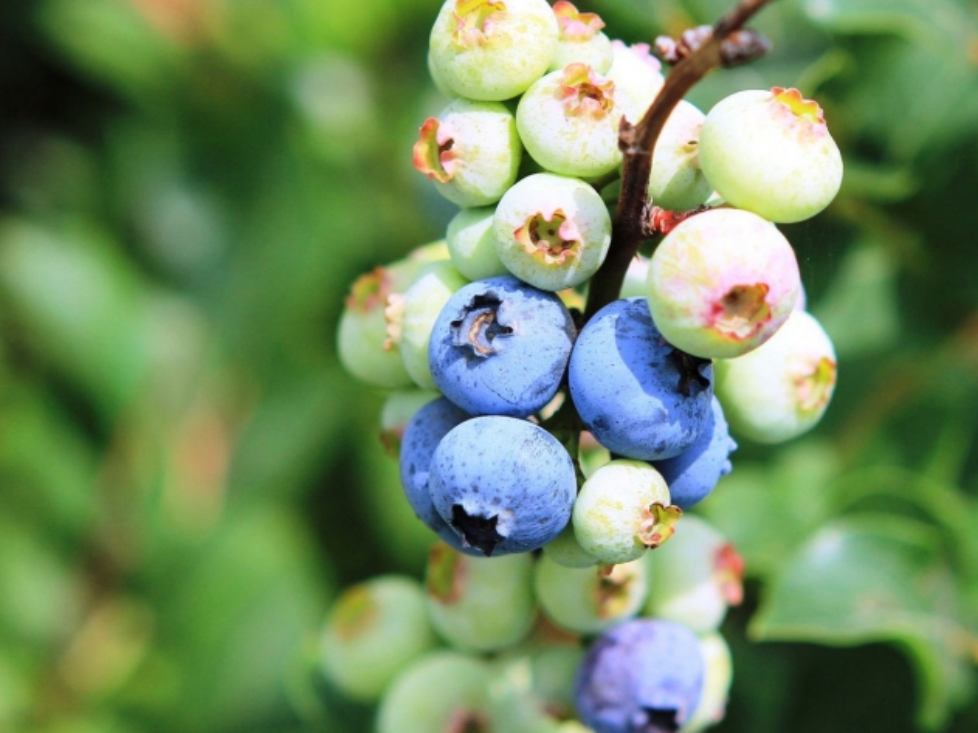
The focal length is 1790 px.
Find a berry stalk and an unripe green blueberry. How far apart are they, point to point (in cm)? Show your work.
Berry stalk: at (674, 92), depth ≈ 14.3 cm
Unripe green blueberry: at (723, 284), depth ≈ 14.6 cm
Offset across the image ≈ 1.6 cm
Depth offset = 14.6 - 14.3 = 0.3 cm
Total distance = √(offset across the image² + depth offset²) = √(1.6² + 0.3²) = 1.6 cm
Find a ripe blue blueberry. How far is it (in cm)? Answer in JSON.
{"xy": [637, 385], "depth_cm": 15.0}
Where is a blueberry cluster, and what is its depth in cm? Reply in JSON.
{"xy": [575, 394], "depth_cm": 15.2}
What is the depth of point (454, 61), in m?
0.158
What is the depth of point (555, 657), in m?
0.191
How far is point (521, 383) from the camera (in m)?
0.153
